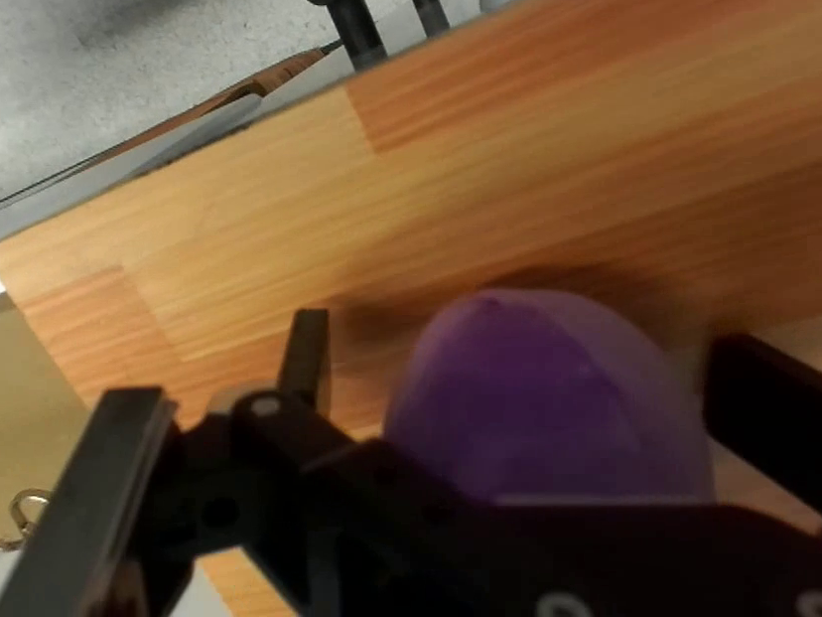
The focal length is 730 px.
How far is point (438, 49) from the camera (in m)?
0.137
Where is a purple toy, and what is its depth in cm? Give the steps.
Position in the image: (544, 387)
Opposite edges: (396, 396), (691, 396)
Span in pixels = 691 − 396 = 295 px
Real span ≈ 5.4 cm
Depth = focal length × real span / span in pixels = 730 × 5.4 / 295 = 13.4 cm
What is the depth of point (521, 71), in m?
0.136
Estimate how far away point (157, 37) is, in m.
0.776
